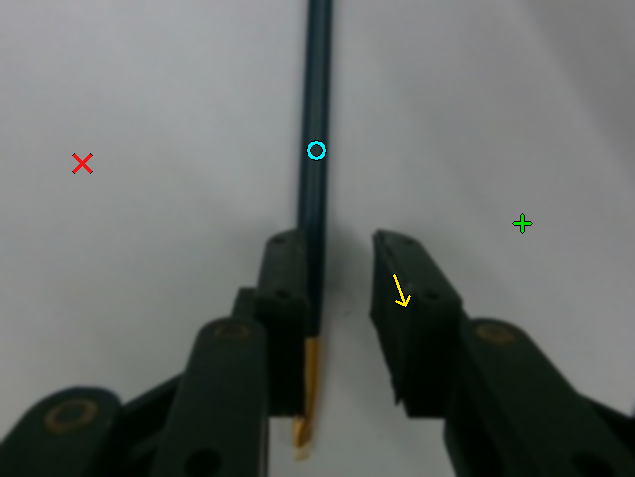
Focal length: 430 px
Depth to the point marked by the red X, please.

Approx. 11.4 cm.

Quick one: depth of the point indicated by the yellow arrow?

Approx. 7.3 cm.

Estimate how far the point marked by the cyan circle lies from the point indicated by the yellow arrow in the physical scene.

Approx. 5.4 cm.

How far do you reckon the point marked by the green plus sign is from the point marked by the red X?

Approx. 12.1 cm.

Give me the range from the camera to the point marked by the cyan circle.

Approx. 11.2 cm.

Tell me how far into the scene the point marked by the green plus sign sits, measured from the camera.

Approx. 12.0 cm.

